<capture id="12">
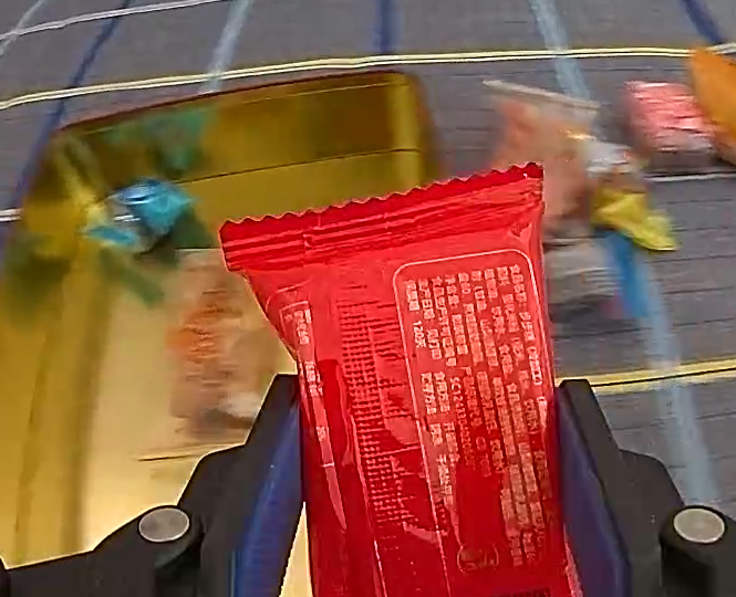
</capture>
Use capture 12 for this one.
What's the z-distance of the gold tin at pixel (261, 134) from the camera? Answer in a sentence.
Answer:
The gold tin at pixel (261, 134) sits 0.313m from the camera.
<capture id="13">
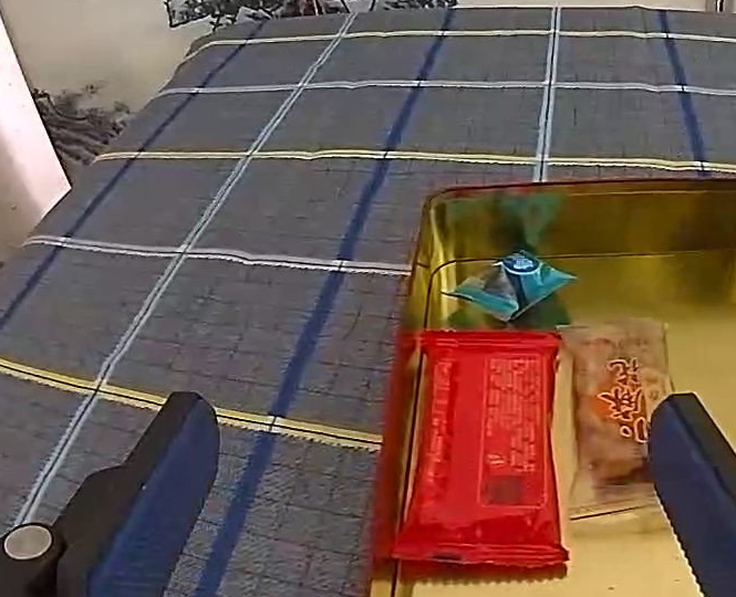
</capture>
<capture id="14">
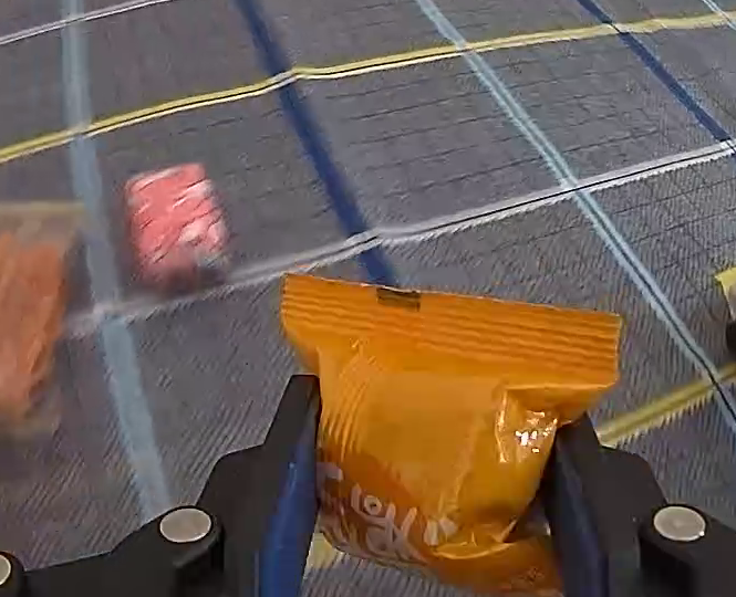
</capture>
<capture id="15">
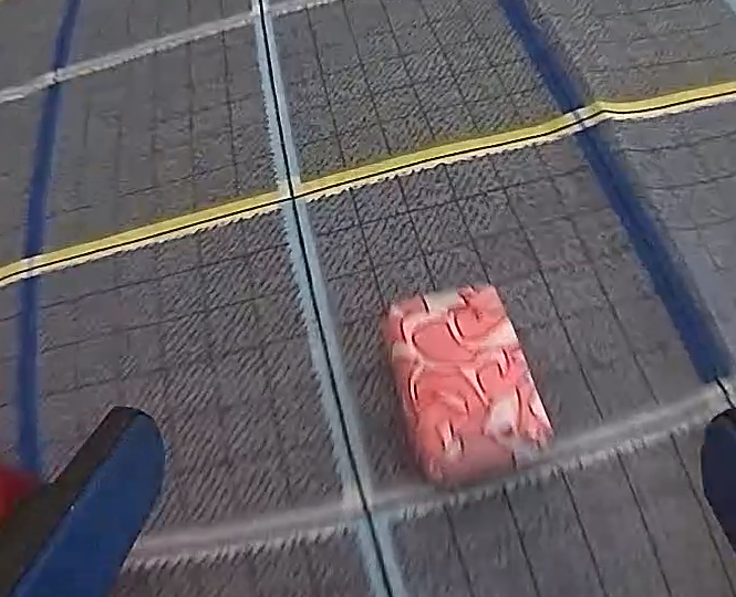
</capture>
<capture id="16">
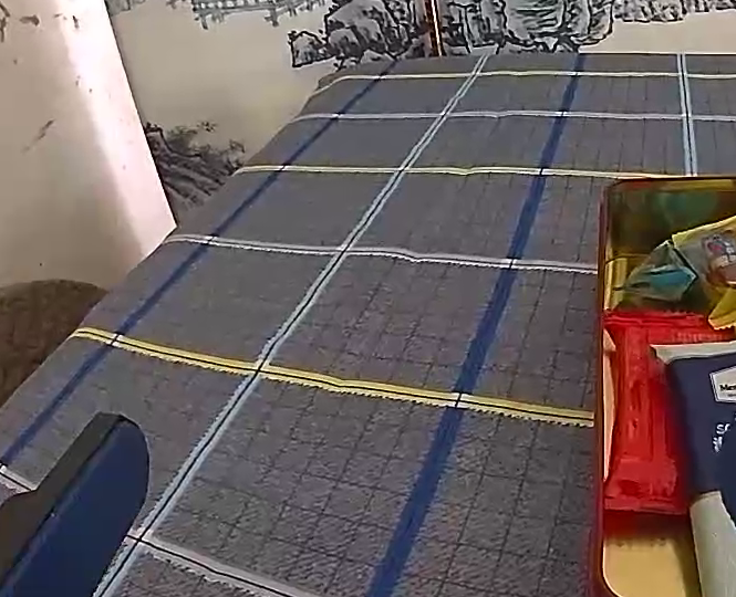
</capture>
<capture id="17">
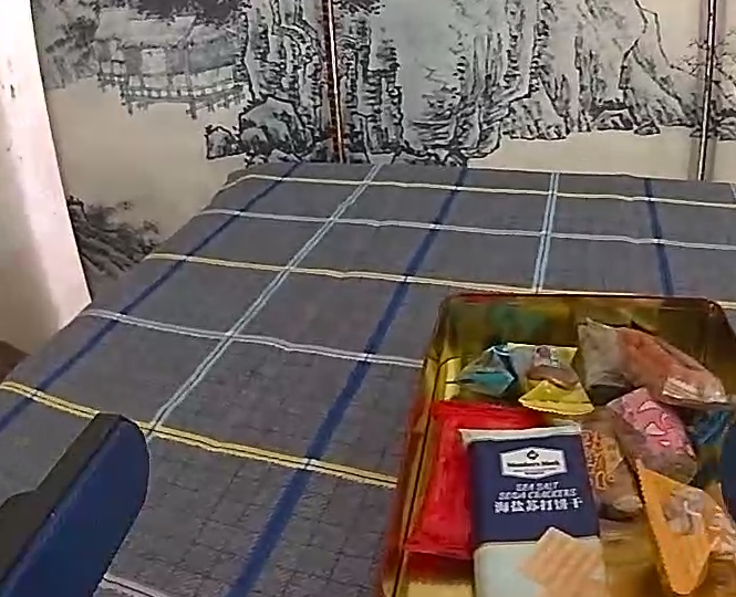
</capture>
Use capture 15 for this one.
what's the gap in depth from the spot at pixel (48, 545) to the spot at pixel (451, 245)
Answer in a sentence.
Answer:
Compared with the spot at pixel (48, 545), the spot at pixel (451, 245) is farther from the lens by 0.138m.
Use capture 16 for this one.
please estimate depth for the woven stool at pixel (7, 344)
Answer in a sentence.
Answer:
The depth of the woven stool at pixel (7, 344) is 0.811m.
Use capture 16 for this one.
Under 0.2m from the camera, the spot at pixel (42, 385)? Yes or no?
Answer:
no
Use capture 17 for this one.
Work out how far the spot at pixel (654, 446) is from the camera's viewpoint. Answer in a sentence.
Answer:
The spot at pixel (654, 446) lies at roughly 0.307m from the camera.
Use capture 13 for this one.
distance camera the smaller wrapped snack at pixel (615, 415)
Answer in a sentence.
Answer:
The z-distance from the camera to the smaller wrapped snack at pixel (615, 415) is 0.252m.
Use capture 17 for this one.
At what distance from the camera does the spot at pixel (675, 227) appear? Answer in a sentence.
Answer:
The estimated depth of the spot at pixel (675, 227) from the camera is 0.601m.
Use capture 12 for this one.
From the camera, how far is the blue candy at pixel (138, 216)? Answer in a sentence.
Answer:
The distance from the camera to the blue candy at pixel (138, 216) is 0.288m.
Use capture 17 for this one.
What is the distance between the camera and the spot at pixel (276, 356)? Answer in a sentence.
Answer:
The spot at pixel (276, 356) has a depth from the camera of 0.464m.
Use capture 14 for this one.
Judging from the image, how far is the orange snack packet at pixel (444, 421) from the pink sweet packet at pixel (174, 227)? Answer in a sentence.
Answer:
A straight line from the orange snack packet at pixel (444, 421) to the pink sweet packet at pixel (174, 227) would be 0.174m long.
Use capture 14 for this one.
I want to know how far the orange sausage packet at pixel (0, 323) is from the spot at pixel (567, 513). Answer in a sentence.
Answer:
Measured in 3D, the distance from the orange sausage packet at pixel (0, 323) to the spot at pixel (567, 513) is 0.211m.
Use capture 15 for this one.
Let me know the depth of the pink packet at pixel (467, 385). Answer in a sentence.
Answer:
The distance between the camera and the pink packet at pixel (467, 385) comes out to 0.166m.
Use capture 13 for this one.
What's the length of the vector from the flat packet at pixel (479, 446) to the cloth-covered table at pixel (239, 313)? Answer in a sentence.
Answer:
A straight line from the flat packet at pixel (479, 446) to the cloth-covered table at pixel (239, 313) would be 0.159m long.
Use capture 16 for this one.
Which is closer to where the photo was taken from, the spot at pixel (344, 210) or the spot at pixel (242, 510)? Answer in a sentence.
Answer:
Of the spot at pixel (344, 210) and the spot at pixel (242, 510), the camera is closer to the spot at pixel (242, 510).
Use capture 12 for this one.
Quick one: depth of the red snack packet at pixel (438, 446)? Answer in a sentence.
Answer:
From the lens, the red snack packet at pixel (438, 446) is about 0.113m away.
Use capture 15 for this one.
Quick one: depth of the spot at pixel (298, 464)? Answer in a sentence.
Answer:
In camera coordinates, the spot at pixel (298, 464) has a depth of 0.188m.
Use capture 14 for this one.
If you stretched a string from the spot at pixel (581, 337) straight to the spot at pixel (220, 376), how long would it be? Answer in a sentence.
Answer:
The 3D distance between the spot at pixel (581, 337) and the spot at pixel (220, 376) comes to 0.161m.
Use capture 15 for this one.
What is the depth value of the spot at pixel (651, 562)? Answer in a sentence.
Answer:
Along the camera's viewing axis, the spot at pixel (651, 562) is 0.159m out.
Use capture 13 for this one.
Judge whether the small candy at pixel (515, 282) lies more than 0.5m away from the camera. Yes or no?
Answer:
no
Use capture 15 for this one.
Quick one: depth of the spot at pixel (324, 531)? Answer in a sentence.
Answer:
The estimated depth of the spot at pixel (324, 531) from the camera is 0.178m.
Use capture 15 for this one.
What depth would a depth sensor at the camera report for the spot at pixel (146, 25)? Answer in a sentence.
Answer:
Relative to the camera, the spot at pixel (146, 25) sits at a depth of 0.298m.
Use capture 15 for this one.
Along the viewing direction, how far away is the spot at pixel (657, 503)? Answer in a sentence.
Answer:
The range from the camera to the spot at pixel (657, 503) is 0.166m.
